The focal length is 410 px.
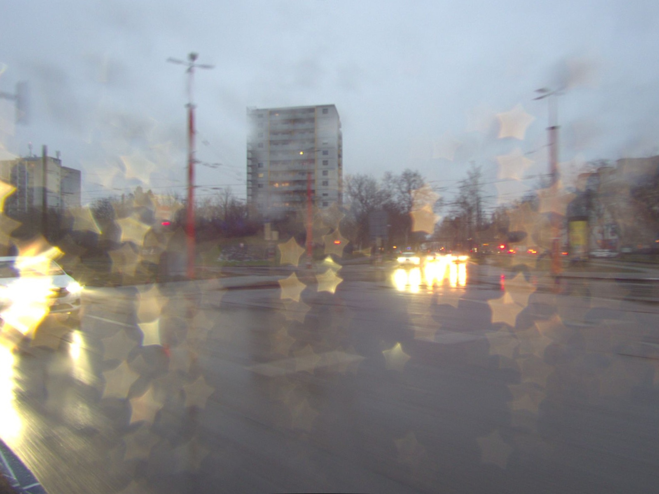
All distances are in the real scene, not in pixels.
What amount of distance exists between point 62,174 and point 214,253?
41653mm

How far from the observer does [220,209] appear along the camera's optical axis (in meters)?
73.3

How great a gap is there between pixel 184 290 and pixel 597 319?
14.4 metres

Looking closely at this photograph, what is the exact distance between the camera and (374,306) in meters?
11.0

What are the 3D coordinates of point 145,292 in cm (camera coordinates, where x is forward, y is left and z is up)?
(1683, 759, -181)

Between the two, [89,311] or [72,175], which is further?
[72,175]

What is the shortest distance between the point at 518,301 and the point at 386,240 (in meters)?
38.0

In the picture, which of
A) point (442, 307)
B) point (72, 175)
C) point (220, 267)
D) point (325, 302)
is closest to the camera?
point (442, 307)

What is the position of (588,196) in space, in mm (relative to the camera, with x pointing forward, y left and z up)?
(60342, -37682, 7106)

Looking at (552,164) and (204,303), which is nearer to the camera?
(204,303)

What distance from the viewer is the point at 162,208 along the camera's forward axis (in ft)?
58.3

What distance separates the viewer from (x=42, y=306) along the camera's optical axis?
9908 millimetres

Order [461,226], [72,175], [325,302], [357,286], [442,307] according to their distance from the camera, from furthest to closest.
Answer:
[461,226] → [72,175] → [357,286] → [325,302] → [442,307]

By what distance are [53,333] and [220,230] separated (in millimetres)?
66548

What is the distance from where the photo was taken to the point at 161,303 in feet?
41.4

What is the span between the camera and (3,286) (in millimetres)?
9579

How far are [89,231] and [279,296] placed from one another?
55334 millimetres

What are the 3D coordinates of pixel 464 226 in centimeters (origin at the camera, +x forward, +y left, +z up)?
(7477, -2444, 368)

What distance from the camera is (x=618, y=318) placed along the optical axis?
8.38 metres

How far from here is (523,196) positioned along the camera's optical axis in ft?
96.0

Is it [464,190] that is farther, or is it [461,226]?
[461,226]

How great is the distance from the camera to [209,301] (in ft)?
41.9

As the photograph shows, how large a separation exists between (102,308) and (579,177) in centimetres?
5688
